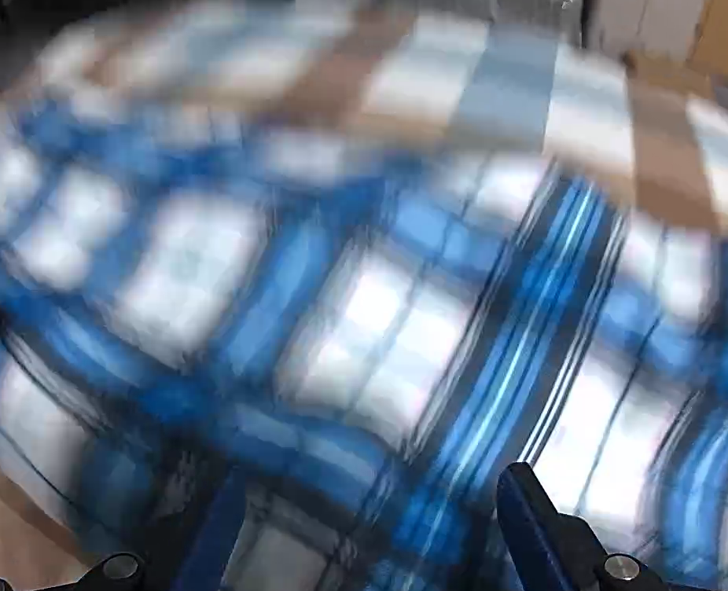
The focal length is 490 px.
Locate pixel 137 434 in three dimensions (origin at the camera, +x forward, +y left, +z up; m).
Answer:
(0.152, 0.080, -0.047)

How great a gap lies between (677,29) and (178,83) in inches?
47.88

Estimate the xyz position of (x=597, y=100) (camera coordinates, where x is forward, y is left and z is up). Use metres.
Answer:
(0.304, -0.168, 0.146)

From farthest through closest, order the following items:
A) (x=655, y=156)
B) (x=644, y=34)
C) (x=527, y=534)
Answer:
(x=644, y=34), (x=655, y=156), (x=527, y=534)

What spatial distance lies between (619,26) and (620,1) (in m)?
0.070

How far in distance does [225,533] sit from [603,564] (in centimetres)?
7.4

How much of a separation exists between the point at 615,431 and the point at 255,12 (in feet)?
1.452

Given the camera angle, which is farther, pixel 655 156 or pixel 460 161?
pixel 655 156

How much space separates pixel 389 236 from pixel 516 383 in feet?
0.231

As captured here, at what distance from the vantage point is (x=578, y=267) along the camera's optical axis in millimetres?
170

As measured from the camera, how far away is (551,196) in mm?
190

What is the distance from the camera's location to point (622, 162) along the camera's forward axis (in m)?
0.260

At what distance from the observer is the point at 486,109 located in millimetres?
286

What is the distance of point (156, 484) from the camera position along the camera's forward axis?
0.144 m

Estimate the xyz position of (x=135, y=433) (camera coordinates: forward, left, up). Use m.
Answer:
(0.152, 0.081, -0.047)

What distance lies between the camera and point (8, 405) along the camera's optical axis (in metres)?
0.156

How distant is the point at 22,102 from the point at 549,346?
44.1 centimetres

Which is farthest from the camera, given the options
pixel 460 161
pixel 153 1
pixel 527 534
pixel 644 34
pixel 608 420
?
pixel 153 1

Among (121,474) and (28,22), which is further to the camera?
(28,22)

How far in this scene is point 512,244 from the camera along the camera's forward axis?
178mm

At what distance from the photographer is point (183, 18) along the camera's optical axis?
1.308 feet

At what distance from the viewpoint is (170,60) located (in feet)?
1.108

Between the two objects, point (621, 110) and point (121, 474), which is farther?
point (621, 110)
